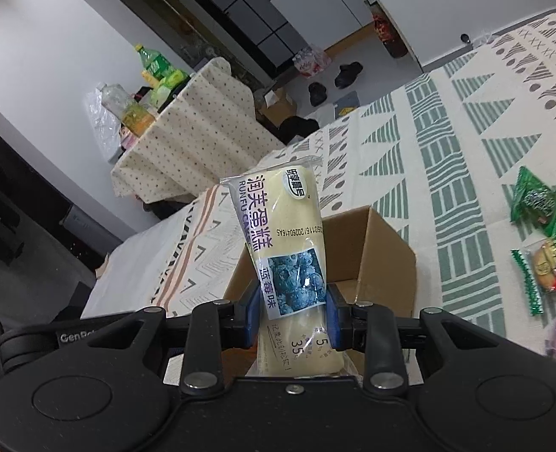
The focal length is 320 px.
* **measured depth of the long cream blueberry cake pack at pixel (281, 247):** 14 centimeters
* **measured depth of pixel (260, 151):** 101 centimeters
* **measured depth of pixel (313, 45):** 233 centimeters
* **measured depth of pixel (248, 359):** 30 centimeters
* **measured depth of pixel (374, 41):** 198 centimeters
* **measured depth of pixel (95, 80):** 157 centimeters
